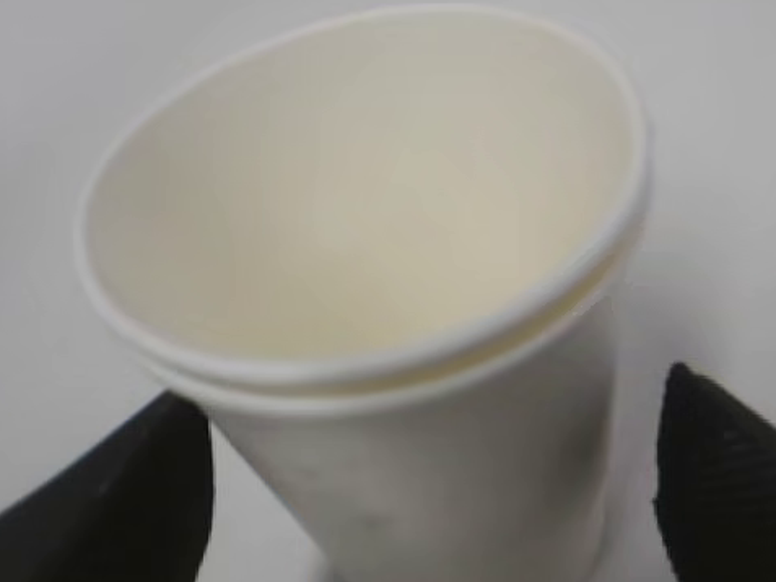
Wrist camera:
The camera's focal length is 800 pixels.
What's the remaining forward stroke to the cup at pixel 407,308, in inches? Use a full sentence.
Only counting the approach direction, the cup at pixel 407,308 is forward of the fingertip plane by 1.0 inches.

